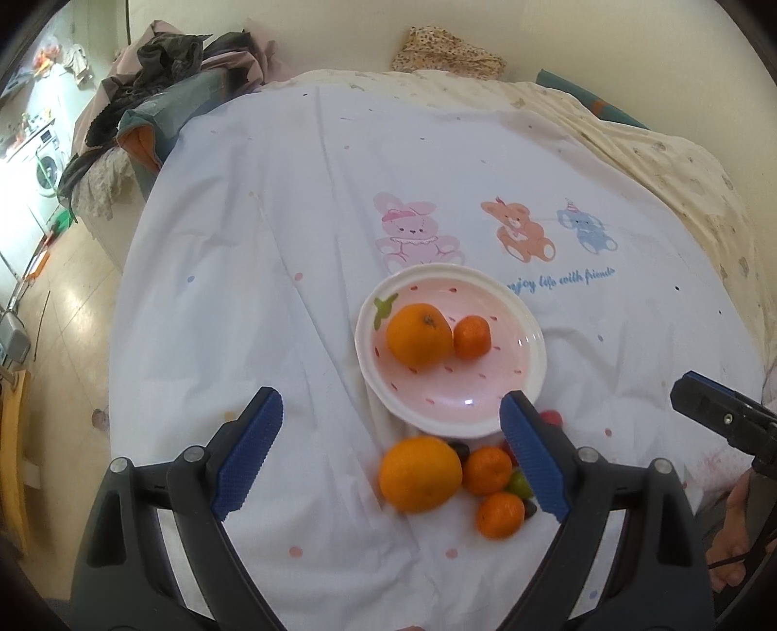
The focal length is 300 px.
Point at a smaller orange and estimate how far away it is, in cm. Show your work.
Position in the image: (473, 331)
Edges: (471, 315), (473, 359)
Size in the image = sqrt((473 - 471)^2 + (359 - 315)^2) = 44 px
Physical size ≈ 4.4 cm
Distance = focal length * physical size / size in the image = 300 * 4.4 / 44 = 30.0 cm
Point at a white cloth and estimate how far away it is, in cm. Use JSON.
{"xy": [255, 261], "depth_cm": 32.0}
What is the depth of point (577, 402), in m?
0.267
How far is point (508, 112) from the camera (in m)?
0.668
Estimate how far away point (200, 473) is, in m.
0.060
